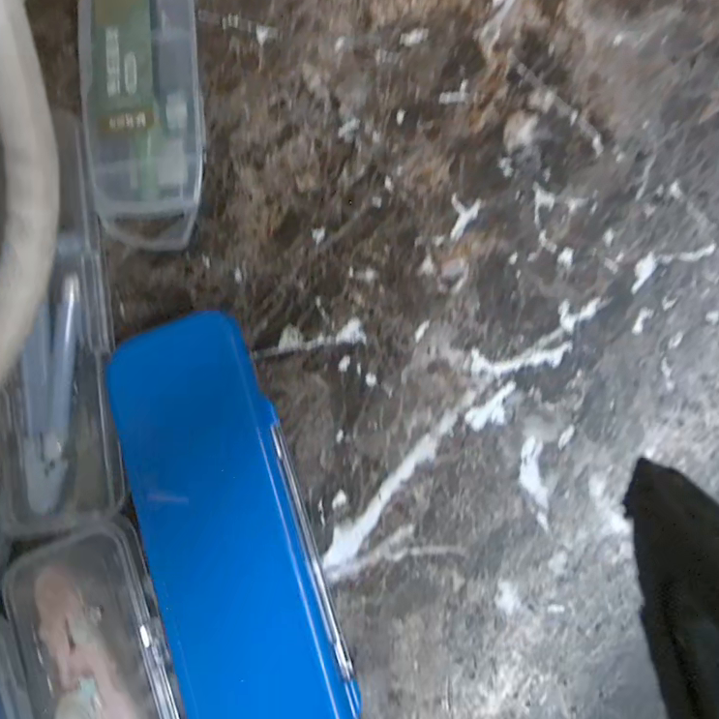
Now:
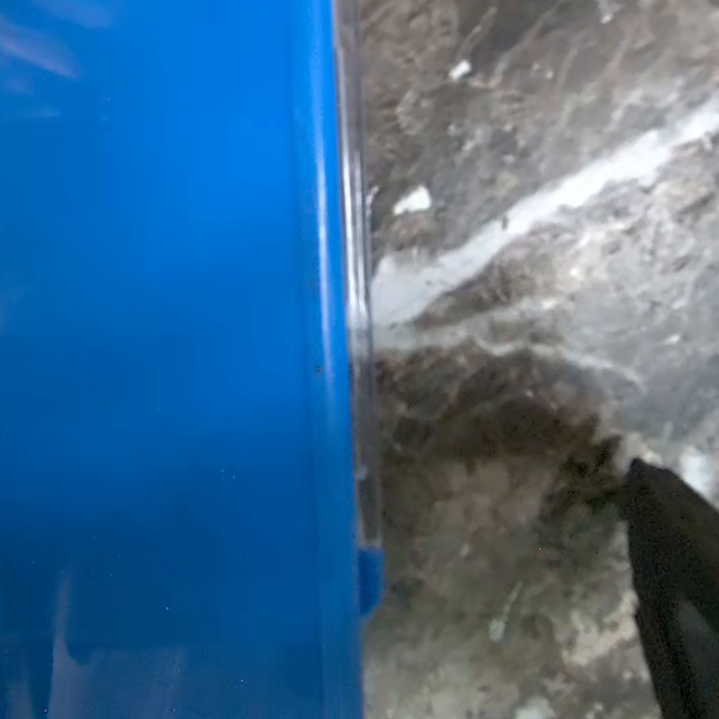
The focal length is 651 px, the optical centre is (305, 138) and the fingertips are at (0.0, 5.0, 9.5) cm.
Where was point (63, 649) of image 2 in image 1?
out of view
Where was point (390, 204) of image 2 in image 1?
[329, 504]
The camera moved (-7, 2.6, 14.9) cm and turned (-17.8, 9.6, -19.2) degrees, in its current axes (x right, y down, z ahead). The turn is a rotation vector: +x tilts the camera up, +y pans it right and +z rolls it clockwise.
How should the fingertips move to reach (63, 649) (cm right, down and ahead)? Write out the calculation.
Same point in image 1: out of view, so can't triangulate
Estimated depth ≈ 7.9 cm
Right of the camera ≈ -2.9 cm
Down from the camera ≈ 5.8 cm
Offset = (right, down, depth) - fingertips = (-2.9, 5.8, 7.9) - (0.0, 5.0, 9.5) = (-2.9, 0.8, -1.6) cm
Between the fingers? maybe
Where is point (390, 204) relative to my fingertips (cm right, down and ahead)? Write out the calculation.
Same point in image 1: (329, 504)
Lens distortion: small
Without the rotation = (329, 504) rotated by (17.8, -9.6, 19.2) degrees = (144, 250)
Shift in x = 144 - 390 = -246 px
Pixels from centre = 144 - 305 = -161 px
Depth = (focal length · move right - pixels from centre · move ahead) / shift = (651 · (-7) - (-161) · 14.9) / (-246) = (-4557 - (-2398.9)) / (-246) = -2158.1 / (-246) = 8.8 cm
Right of the camera = (x - centre x) · depth / focal length = (390 - 305) · 8.8 / 651 = 1.1 cm
Down from the camera = (y - centre y) · depth / focal length = (204 - 138) · 8.8 / 651 = 0.9 cm
Offset = (right, down, depth) - fingertips = (1.1, 0.9, 8.8) - (0.0, 5.0, 9.5) = (1.1, -4.1, -0.7) cm
Between the fingers? no
